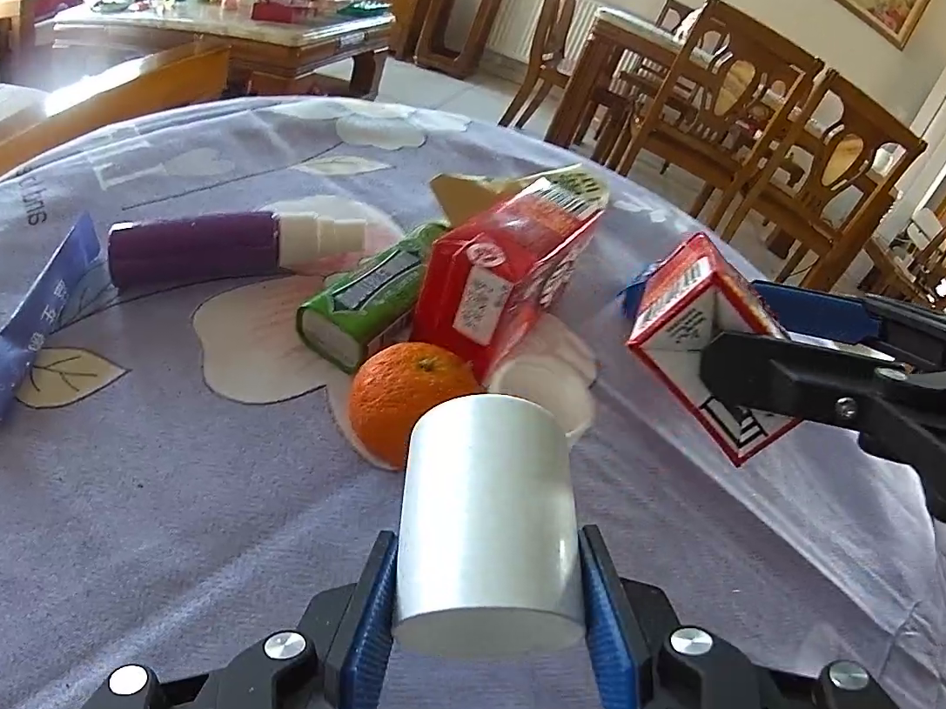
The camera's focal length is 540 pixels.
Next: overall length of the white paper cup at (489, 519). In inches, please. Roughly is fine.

The physical length of the white paper cup at (489, 519) comes to roughly 2 inches.

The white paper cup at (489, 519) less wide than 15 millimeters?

No

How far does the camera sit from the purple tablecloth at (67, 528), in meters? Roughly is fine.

The range from the camera to the purple tablecloth at (67, 528) is 0.12 meters.

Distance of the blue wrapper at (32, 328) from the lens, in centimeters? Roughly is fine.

The distance between the lens and the blue wrapper at (32, 328) is 14 centimeters.

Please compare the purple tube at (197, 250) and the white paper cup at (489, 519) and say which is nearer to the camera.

For the purple tube at (197, 250) versus the white paper cup at (489, 519), closer to the camera is the white paper cup.

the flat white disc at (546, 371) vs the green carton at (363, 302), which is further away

Of the flat white disc at (546, 371) and the green carton at (363, 302), the one sitting further away is the flat white disc.

